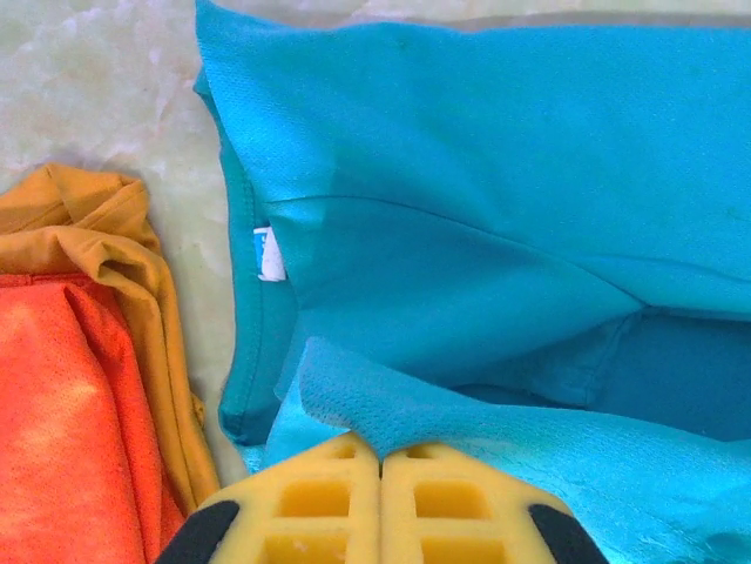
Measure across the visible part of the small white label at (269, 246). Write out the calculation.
Actual size ~ 2.4 cm
Edge pixels: (267, 227), (273, 281)
Size in the image = sqrt((273 - 267)**2 + (281 - 227)**2) = 54 px
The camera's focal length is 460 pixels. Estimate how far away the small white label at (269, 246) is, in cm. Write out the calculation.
Depth = focal length * actual size / size in the image = 460 * 2.4 / 54 = 20.4 cm
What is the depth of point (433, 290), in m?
0.20
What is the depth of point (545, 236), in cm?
19.9
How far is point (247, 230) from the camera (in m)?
0.21
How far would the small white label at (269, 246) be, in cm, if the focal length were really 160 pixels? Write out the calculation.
Depth = focal length * actual size / size in the image = 160 * 2.4 / 54 = 7.1 cm
